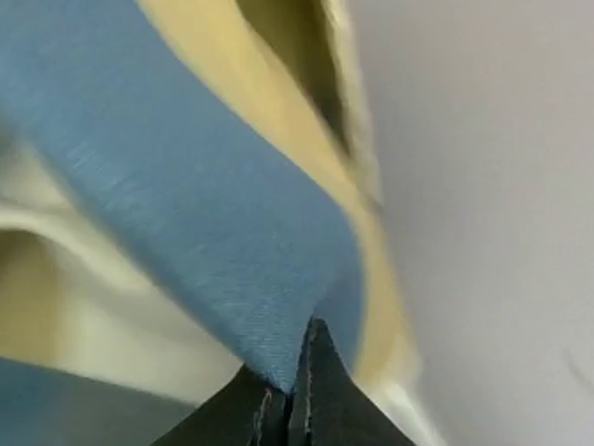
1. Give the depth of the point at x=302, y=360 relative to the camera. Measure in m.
Approx. 0.118 meters
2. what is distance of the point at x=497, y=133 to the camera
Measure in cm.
Approx. 31.4 centimeters
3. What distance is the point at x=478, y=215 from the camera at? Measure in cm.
Approx. 33.9 centimeters
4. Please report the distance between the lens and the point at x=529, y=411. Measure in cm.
Approx. 35.5 centimeters
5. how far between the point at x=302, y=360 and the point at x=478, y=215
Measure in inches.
Approx. 9.4 inches
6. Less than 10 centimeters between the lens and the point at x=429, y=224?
No
